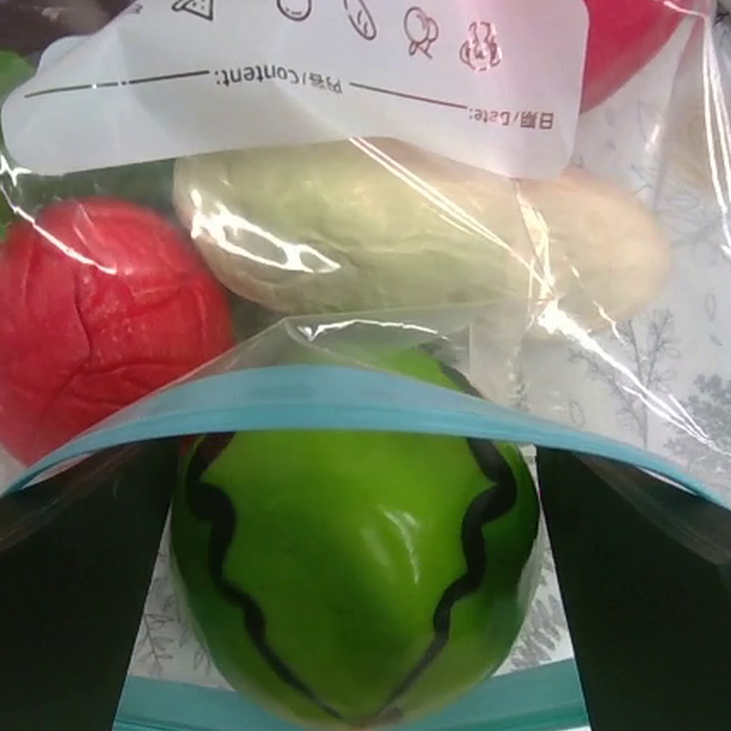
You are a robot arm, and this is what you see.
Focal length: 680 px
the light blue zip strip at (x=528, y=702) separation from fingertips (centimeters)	8
